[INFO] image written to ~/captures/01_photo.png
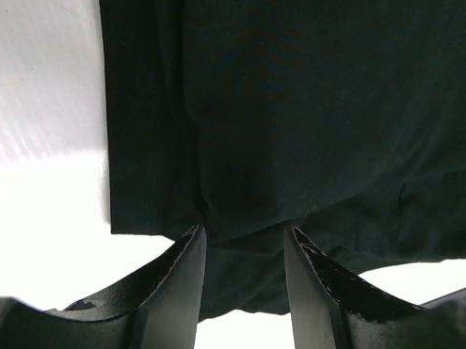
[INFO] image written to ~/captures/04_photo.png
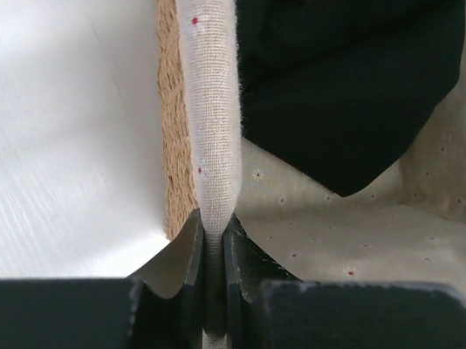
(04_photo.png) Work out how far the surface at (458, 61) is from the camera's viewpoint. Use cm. 26.2 cm, roughly.
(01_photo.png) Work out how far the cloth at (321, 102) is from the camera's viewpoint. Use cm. Roughly 14.2 cm from the viewpoint.
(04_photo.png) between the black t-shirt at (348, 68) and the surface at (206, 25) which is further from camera The black t-shirt at (348, 68) is more distant.
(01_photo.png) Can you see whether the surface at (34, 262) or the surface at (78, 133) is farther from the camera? The farther one is the surface at (34, 262).
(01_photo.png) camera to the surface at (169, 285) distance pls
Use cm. Maybe 8.7 cm.
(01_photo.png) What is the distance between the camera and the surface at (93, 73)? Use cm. Somewhere near 14.8 cm.
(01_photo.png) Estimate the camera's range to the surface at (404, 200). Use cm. Its depth is about 22.3 cm.
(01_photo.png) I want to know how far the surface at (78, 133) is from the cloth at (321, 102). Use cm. I'd say 10.1 cm.
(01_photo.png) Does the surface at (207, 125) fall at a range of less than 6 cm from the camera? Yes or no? no
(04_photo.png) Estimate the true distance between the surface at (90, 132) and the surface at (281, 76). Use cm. Close to 15.5 cm.
